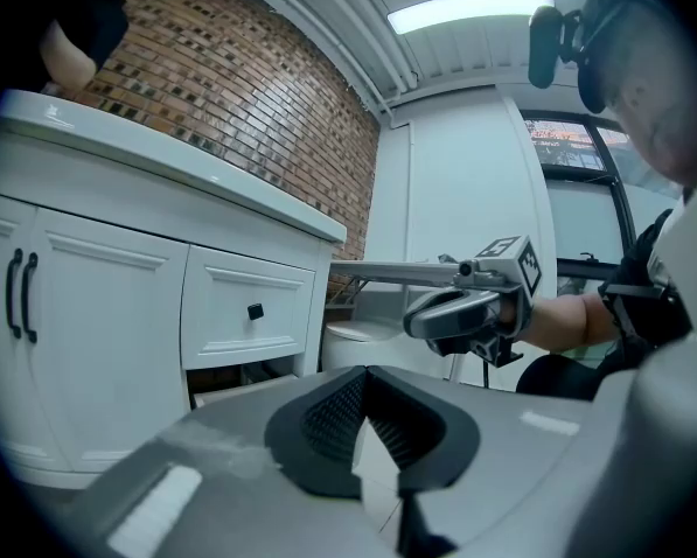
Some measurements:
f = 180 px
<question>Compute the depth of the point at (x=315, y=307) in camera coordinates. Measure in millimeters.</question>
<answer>Somewhere near 461 millimeters.</answer>
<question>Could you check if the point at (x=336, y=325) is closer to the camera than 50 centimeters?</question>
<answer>No.</answer>
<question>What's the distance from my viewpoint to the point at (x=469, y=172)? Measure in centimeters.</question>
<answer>It's roughly 89 centimeters from the lens.</answer>
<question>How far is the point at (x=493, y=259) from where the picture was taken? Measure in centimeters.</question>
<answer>The depth is 17 centimeters.</answer>
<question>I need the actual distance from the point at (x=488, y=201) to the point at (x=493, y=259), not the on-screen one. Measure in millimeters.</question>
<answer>My estimate is 1029 millimeters.</answer>
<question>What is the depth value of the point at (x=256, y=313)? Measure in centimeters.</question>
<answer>It's 33 centimeters away.</answer>
